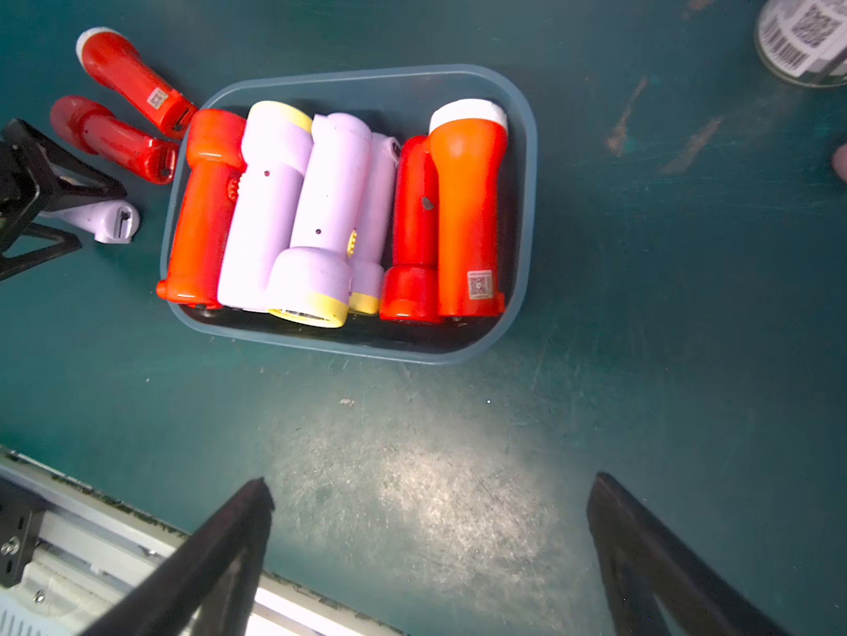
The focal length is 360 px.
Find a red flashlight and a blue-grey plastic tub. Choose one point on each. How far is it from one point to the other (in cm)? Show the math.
Red flashlight: pixel (84, 122), depth ≈ 32.2 cm
Blue-grey plastic tub: pixel (395, 98), depth ≈ 23.3 cm
Gap across the image ≈ 28.9 cm
Depth gap = 32.2 - 23.3 = 8.9 cm
Straight-line distance = √(gap across the image² + depth gap²) = √(28.9² + 8.9²) = 30.2 cm
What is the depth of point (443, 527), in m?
0.245
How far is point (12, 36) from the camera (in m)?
0.424
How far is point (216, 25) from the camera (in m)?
0.349
